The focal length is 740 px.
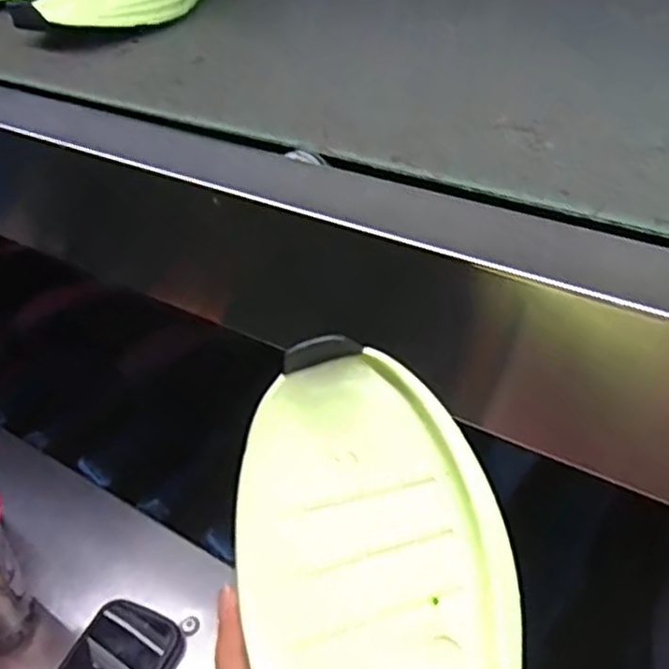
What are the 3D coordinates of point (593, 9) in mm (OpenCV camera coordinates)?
(185, -231, 525)

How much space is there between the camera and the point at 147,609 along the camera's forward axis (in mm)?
644

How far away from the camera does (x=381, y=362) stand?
0.279 metres

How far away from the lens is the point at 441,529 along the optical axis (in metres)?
0.274

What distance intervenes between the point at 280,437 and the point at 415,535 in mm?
62

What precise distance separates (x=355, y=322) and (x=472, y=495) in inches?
18.45

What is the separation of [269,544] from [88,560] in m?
0.488

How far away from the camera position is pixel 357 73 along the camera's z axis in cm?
46.5

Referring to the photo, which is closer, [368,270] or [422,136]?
[422,136]

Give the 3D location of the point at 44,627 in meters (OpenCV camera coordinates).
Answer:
(-0.257, 0.259, 0.666)

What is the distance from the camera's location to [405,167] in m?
0.369

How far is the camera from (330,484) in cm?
28.4

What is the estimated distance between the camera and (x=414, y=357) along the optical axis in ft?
2.424

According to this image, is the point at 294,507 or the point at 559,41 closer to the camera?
the point at 294,507

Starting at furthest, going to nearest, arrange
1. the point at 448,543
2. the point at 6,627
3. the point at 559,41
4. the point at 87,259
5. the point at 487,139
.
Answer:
the point at 87,259
the point at 6,627
the point at 559,41
the point at 487,139
the point at 448,543

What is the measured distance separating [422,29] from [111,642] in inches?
21.50

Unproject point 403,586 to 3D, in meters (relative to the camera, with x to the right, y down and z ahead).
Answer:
(0.025, 0.091, 0.275)

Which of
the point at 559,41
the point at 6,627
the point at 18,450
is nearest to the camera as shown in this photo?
the point at 559,41

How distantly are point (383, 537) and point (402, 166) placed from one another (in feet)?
0.601

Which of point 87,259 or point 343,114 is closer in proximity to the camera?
point 343,114

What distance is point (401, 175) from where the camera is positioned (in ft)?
1.202

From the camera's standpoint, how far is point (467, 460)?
276mm

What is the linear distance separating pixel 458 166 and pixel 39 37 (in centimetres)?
37.4
